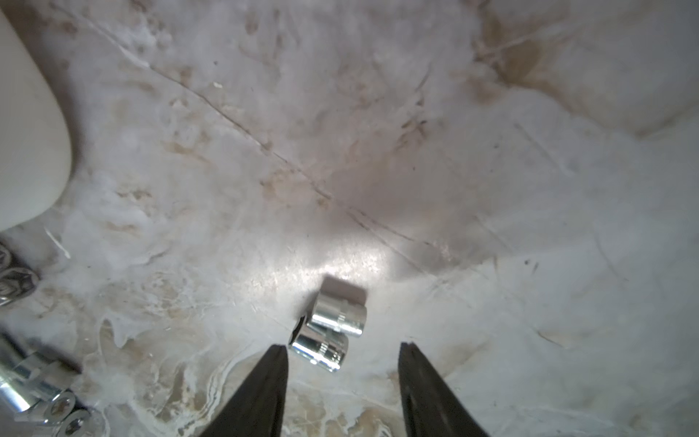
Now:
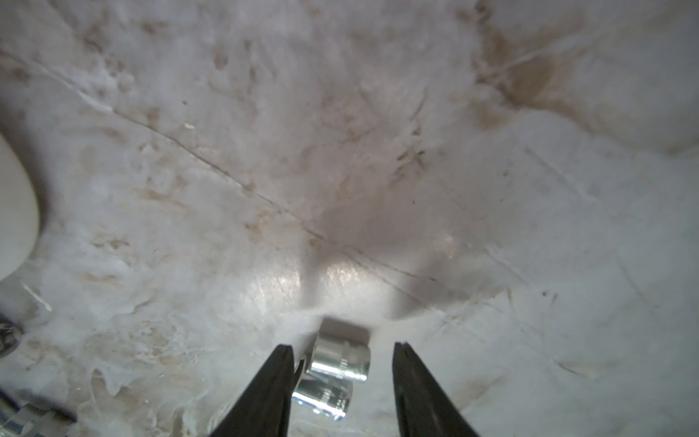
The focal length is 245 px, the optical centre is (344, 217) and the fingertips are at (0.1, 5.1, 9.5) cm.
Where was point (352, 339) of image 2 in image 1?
[350, 299]
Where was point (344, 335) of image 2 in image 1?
[343, 294]
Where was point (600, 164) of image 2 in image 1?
[579, 142]
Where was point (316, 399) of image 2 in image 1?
[313, 350]
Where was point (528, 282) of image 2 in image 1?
[512, 251]
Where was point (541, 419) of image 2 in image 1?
[519, 387]
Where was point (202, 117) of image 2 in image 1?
[230, 77]
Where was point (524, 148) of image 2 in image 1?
[513, 123]
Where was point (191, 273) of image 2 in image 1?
[206, 227]
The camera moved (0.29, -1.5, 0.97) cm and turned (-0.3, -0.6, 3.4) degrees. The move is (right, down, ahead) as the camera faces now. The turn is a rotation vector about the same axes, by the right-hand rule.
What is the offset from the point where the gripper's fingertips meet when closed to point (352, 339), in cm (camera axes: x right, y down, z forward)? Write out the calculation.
Same point in image 1: (350, 299)
Lens distortion: small
Without the rotation = (350, 299) rotated by (0.3, 0.6, -3.4) degrees = (357, 297)
Parallax in y = 297 - 339 = -42 px
Pixels from centre = 297 - 217 = 80 px
Depth = (focal length * move down - pixels from centre * move ahead) / parallax = (245 * (-1.5) - 80 * 0.97) / (-42) = (-367.5 - 77.6) / (-42) = -445.1 / (-42) = 10.6 cm
Right of the camera ≈ 0.3 cm
Down from the camera ≈ 4.9 cm
From the fingertips = (right, down, depth) - fingertips = (0.3, 4.9, 10.6) - (0.1, 5.1, 9.5) = (0.2, -0.2, 1.1) cm
Is that point where the fingertips would close? maybe
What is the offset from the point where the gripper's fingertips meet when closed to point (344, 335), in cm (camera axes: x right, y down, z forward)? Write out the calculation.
Same point in image 1: (343, 294)
Lens distortion: small
Without the rotation = (343, 294) rotated by (0.3, 0.6, -3.4) degrees = (350, 292)
Parallax in y = 292 - 335 = -43 px
Pixels from centre = 292 - 217 = 75 px
Depth = (focal length * move down - pixels from centre * move ahead) / parallax = (245 * (-1.5) - 75 * 0.97) / (-43) = (-367.5 - 72.75) / (-43) = -440.25 / (-43) = 10.2 cm
Right of the camera ≈ 0.0 cm
Down from the camera ≈ 4.6 cm
From the fingertips = (right, down, depth) - fingertips = (0.0, 4.6, 10.2) - (0.1, 5.1, 9.5) = (-0.1, -0.5, 0.7) cm
Is that point where the fingertips would close? maybe
